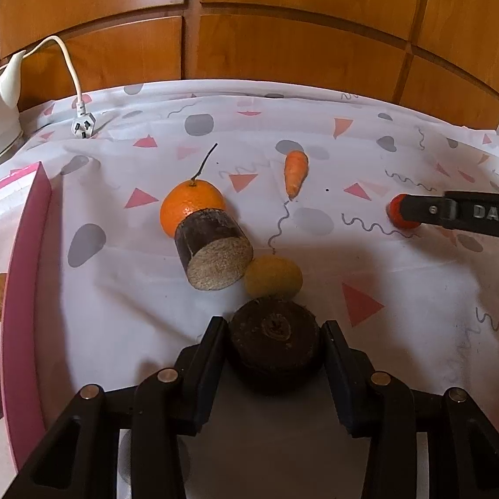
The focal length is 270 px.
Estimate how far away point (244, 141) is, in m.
0.264
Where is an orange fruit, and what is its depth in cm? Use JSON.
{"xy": [191, 195], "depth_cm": 14.2}
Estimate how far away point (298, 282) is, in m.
0.136
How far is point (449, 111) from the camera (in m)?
0.446
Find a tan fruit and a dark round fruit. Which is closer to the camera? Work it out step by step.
Tan fruit: at (271, 274), depth ≈ 12.9 cm
Dark round fruit: at (273, 335), depth ≈ 10.5 cm
Comparison: 10.5 < 12.9
Closer to the camera: dark round fruit
